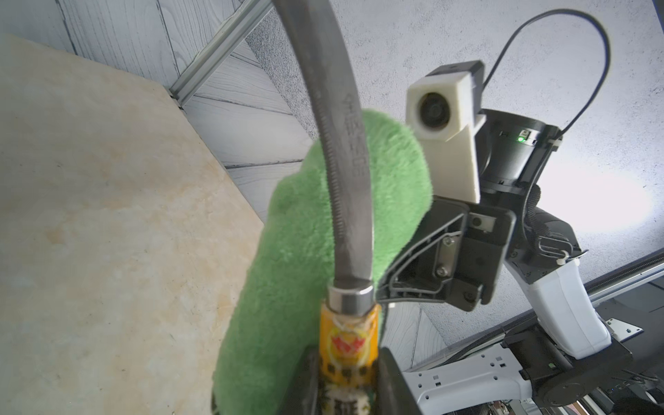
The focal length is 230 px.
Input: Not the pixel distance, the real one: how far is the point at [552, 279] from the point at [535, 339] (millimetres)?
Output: 134
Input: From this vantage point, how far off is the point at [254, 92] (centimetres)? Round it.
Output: 58
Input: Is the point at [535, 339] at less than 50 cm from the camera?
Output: yes
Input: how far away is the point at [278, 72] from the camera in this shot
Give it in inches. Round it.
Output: 22
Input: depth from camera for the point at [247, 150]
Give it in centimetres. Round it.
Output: 61
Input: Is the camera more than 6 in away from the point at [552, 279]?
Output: yes
